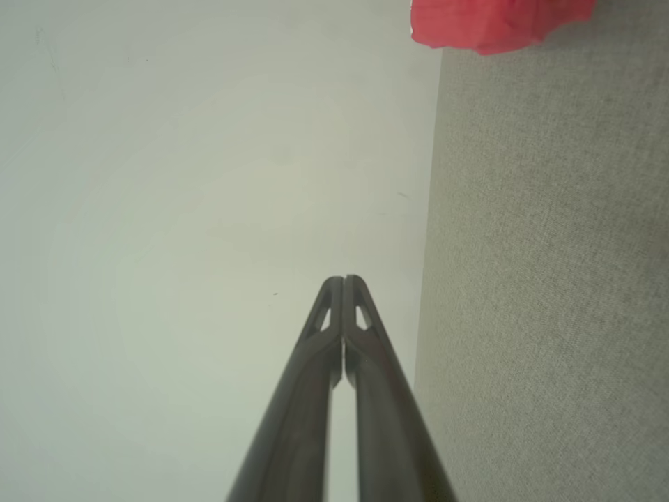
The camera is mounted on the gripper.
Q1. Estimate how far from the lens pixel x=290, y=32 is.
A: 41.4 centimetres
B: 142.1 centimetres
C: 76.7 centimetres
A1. A

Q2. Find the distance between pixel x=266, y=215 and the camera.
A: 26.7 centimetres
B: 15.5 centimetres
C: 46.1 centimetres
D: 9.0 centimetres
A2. C

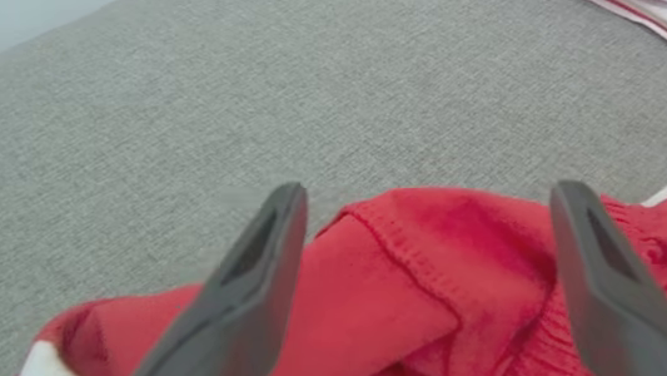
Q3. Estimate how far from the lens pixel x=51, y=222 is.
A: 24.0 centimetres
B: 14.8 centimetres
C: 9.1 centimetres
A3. A

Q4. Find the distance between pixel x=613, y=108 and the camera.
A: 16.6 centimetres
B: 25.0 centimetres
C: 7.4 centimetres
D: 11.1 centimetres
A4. B

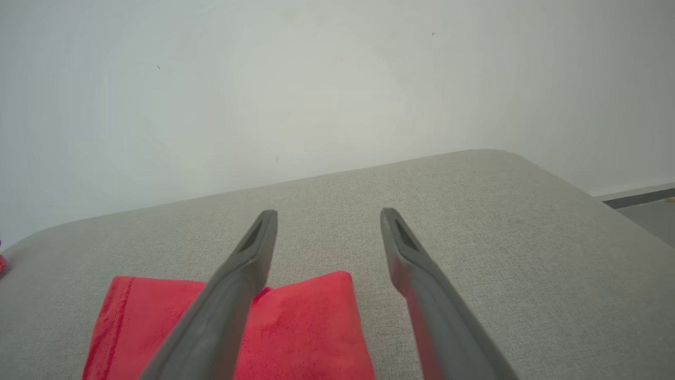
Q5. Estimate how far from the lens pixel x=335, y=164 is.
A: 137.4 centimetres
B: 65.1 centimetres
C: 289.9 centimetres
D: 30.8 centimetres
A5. B

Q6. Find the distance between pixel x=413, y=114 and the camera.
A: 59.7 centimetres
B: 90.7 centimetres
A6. A

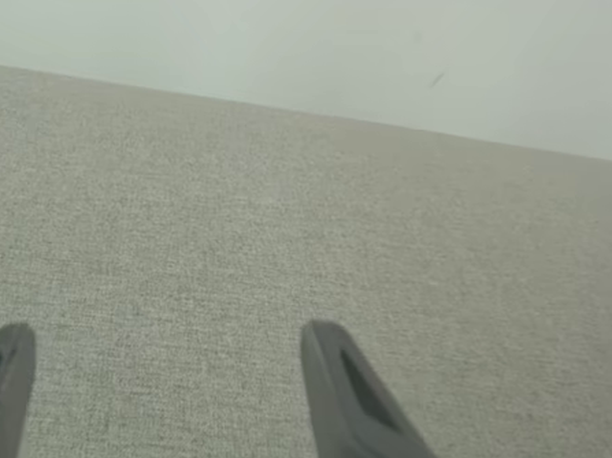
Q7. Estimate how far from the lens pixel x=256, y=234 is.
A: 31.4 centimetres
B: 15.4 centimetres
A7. A

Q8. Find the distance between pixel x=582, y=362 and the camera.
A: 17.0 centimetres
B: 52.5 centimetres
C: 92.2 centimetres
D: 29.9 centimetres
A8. D

